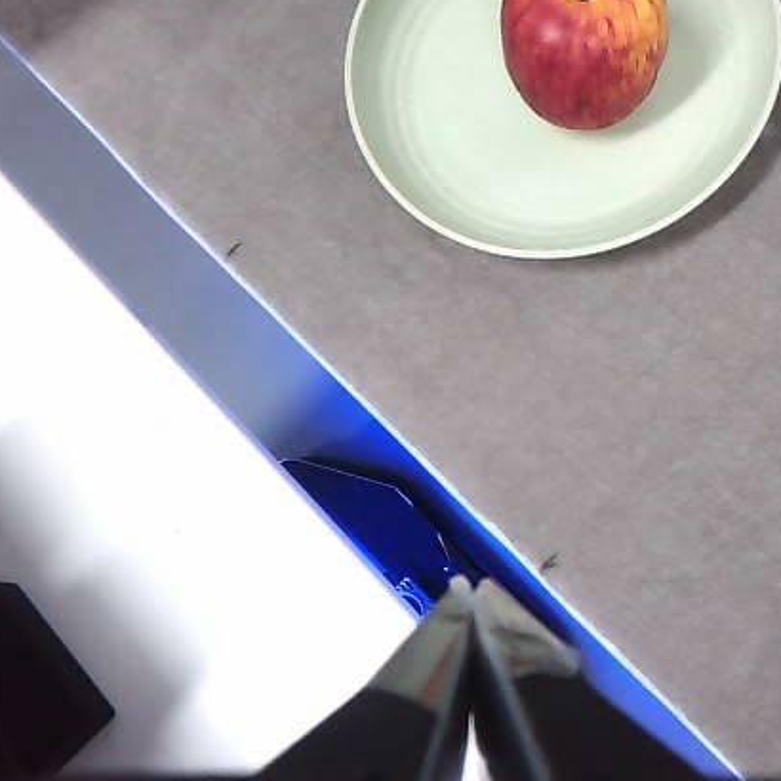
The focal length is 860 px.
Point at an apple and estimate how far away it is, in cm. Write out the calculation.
Pixel: (583, 50)
Edge pixels: (505, 59), (661, 59)
Apparent size = 661 - 505 = 156 px
Physical size ≈ 6.6 cm
Distance from the camera = focal length × physical size / apparent size = 860 × 6.6 / 156 = 36.4 cm
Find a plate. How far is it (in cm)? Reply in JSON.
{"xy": [507, 183], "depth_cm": 41.3}
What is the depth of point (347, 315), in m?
0.415
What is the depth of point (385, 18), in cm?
43.5
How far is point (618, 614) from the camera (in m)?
0.371
